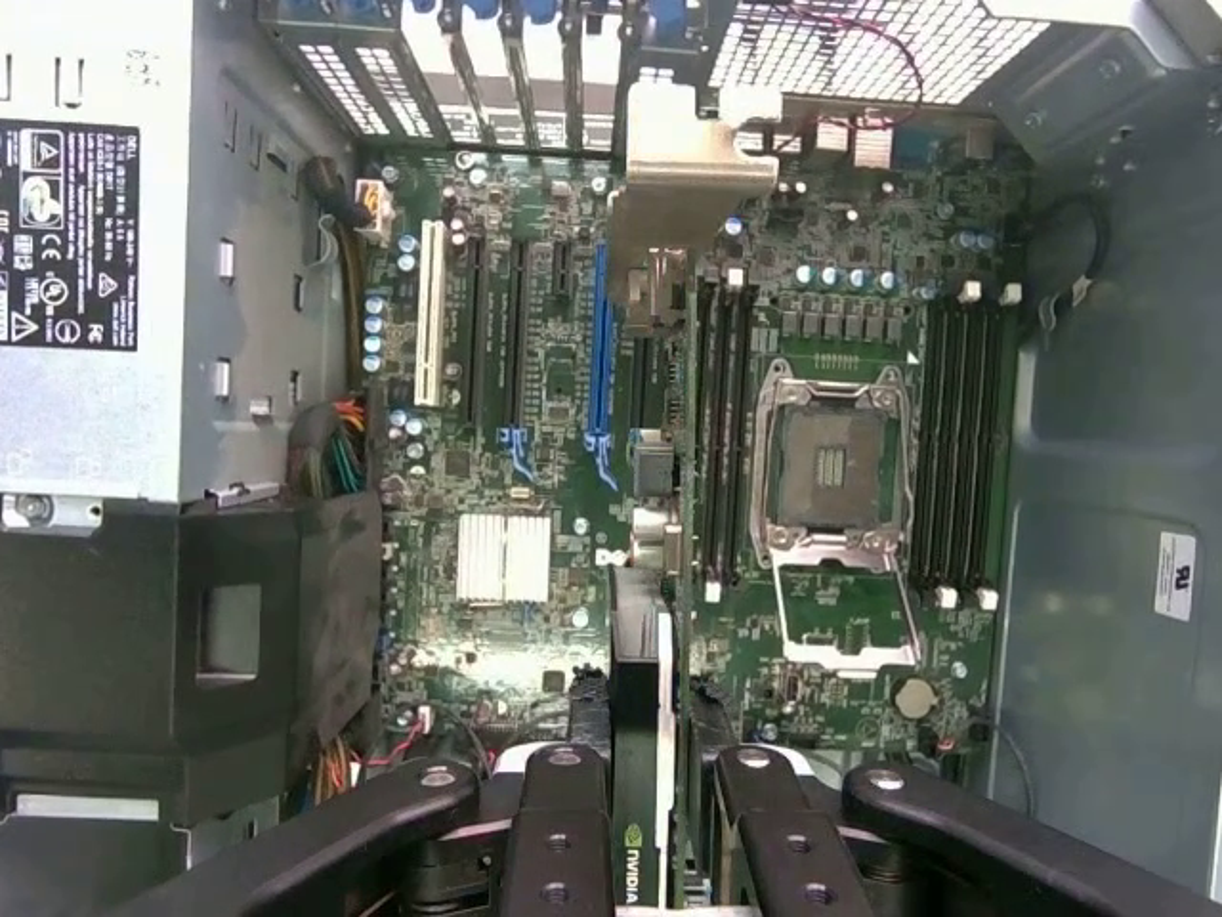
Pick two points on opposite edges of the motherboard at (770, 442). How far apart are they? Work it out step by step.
Physical size ≈ 31.1 cm
Edges: (371, 436), (1006, 446)
Size in pixels = sqrt((1006 - 371)^2 + (446 - 436)^2) = 635 px
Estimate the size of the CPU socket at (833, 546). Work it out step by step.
Physical size ≈ 13.7 cm
Edges: (827, 381), (838, 671)
Size in pixels = sqrt((838 - 827)^2 + (671 - 381)^2) = 290 px
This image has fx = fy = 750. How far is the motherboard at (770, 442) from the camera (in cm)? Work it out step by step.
Depth = focal length * physical size / size in pixels = 750 * 31.1 / 635 = 36.7 cm
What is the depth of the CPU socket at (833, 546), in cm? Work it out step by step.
Depth = focal length * physical size / size in pixels = 750 * 13.7 / 290 = 35.4 cm
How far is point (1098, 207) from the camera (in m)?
0.316
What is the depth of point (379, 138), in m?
0.350
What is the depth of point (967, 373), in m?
0.369
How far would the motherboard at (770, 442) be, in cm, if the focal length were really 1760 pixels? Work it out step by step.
Depth = focal length * physical size / size in pixels = 1760 * 31.1 / 635 = 86.2 cm
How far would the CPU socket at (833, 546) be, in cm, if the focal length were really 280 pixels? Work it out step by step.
Depth = focal length * physical size / size in pixels = 280 * 13.7 / 290 = 13.2 cm
